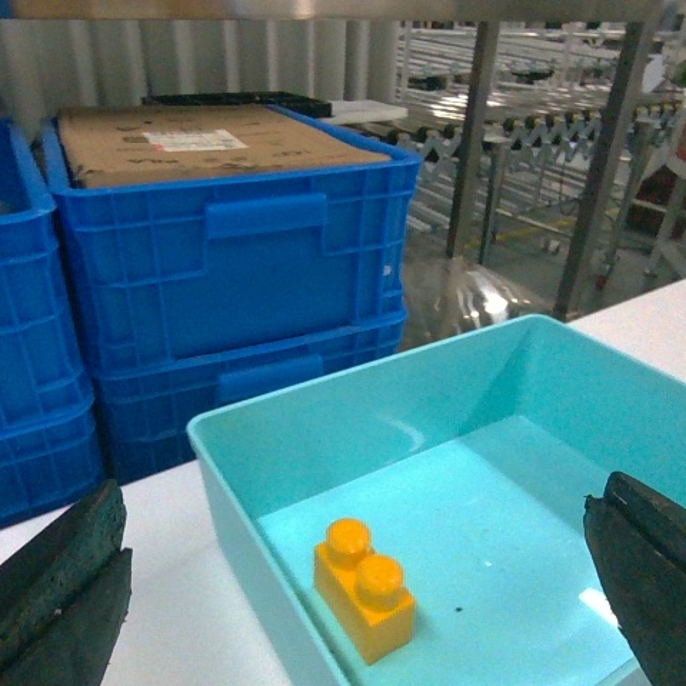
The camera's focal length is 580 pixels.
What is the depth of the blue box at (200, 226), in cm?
50.8
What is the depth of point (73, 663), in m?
0.083
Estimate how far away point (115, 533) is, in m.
0.095
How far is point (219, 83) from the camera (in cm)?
191.8
